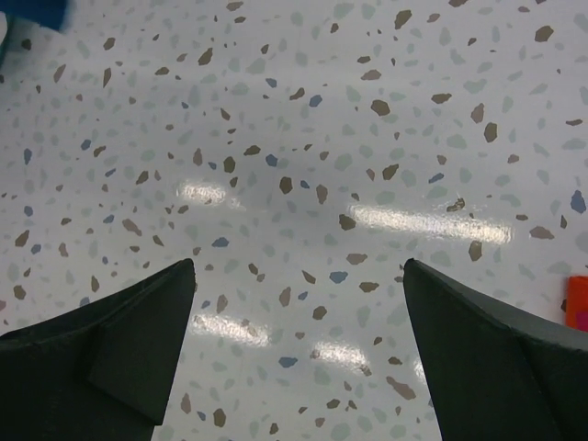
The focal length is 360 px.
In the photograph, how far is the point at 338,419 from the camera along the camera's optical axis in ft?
1.172

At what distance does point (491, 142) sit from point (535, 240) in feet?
0.338

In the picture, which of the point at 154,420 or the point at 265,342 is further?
the point at 265,342

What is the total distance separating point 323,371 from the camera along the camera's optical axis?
36.5 cm

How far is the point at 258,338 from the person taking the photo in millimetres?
381

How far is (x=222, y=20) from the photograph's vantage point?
430mm

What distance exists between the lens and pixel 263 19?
420 millimetres

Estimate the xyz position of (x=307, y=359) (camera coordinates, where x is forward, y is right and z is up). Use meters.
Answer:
(0.369, 0.006, -0.137)

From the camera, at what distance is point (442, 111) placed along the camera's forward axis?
36.9 centimetres

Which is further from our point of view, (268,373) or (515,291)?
(268,373)

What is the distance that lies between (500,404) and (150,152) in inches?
17.18

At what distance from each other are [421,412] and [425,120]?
0.949ft

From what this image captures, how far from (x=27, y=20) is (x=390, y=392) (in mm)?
656

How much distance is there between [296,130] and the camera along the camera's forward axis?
397mm

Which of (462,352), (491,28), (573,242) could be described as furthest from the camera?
(491,28)

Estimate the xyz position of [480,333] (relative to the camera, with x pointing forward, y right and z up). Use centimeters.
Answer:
(8.6, 4.3, -2.6)

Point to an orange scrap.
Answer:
(577, 301)

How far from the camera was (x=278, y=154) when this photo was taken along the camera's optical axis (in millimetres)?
398
